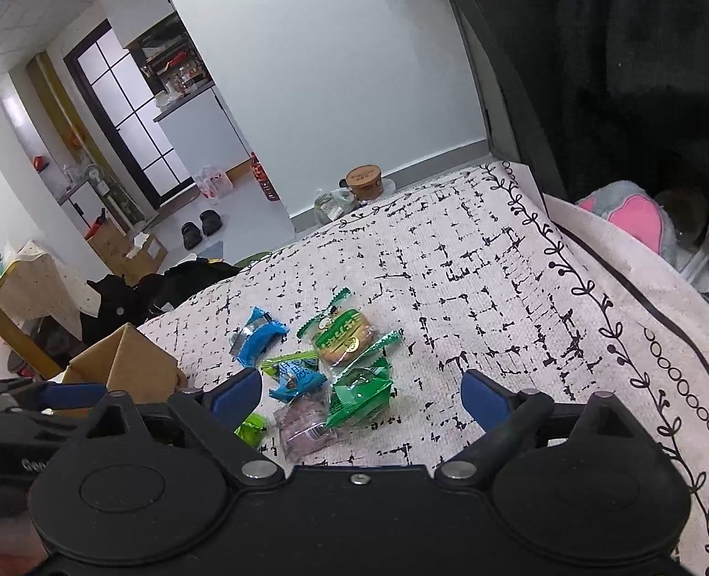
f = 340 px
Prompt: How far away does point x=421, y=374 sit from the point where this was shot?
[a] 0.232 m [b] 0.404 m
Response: [a] 0.232 m

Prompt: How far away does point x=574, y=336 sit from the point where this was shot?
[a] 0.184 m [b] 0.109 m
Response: [a] 0.184 m

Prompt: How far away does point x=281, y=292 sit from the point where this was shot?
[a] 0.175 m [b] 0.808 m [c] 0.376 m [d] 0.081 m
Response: [c] 0.376 m

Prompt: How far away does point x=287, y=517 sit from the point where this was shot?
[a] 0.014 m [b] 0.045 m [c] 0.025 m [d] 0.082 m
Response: [b] 0.045 m

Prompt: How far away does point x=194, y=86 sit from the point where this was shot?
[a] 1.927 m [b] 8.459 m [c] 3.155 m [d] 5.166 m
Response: [a] 1.927 m

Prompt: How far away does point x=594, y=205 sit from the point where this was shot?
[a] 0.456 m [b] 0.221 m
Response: [b] 0.221 m

